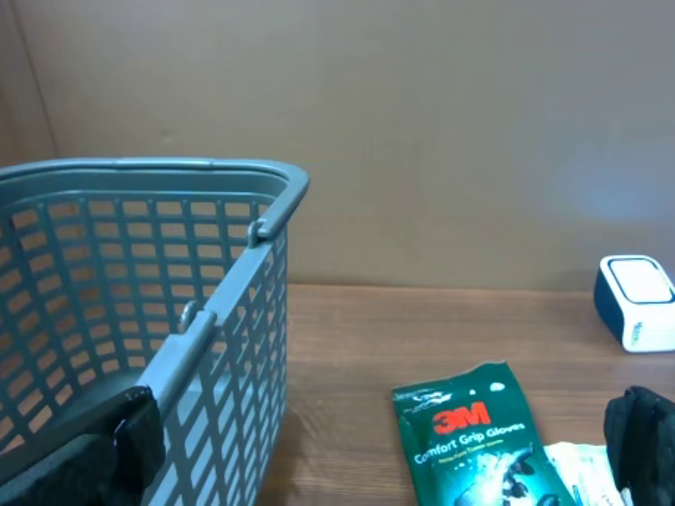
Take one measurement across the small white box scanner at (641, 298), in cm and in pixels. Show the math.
Physical span ≈ 13.8 cm
Endpoints: (641, 255), (641, 351)
Apparent span = 351 − 255 = 96 px
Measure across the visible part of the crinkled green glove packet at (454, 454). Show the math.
Physical span ≈ 12.6 cm
Endpoints: (410, 467), (536, 432)
Apparent span = √((536 − 410)² + (467 − 432)²) = 131 px
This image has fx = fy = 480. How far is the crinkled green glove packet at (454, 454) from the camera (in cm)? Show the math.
Distance = focal length × physical span ÷ apparent span = 480 × 12.6 ÷ 131 = 46.2 cm
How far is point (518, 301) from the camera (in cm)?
74.5
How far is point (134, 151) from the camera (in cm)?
73.1
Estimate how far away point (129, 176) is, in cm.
44.6
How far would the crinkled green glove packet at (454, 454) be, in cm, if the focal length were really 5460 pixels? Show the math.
Distance = focal length × physical span ÷ apparent span = 5460 × 12.6 ÷ 131 = 525.2 cm
